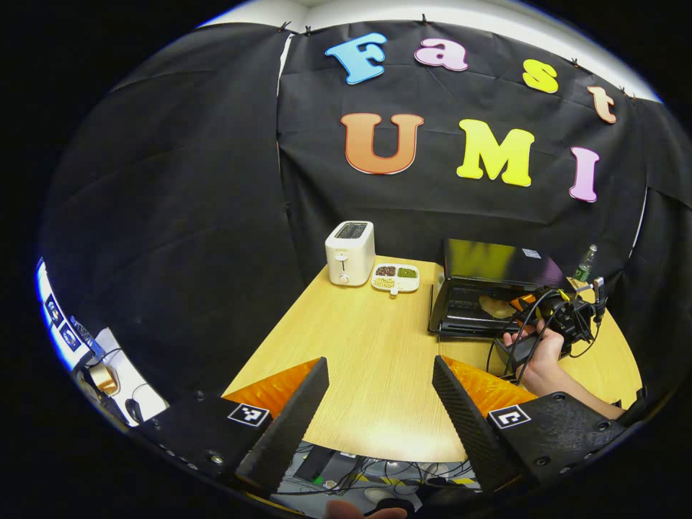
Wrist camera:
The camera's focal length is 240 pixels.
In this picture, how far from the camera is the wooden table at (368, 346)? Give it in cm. Depth: 47.0 centimeters.
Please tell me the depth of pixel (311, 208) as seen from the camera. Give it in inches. It's roughly 35.3 inches from the lens.
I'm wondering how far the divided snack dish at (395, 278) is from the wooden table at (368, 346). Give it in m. 0.276 meters
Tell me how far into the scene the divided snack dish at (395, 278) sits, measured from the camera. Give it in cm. I'd estimate 67.7 centimeters.
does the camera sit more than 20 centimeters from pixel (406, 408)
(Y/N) Y
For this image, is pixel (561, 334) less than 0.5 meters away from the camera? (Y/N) Y
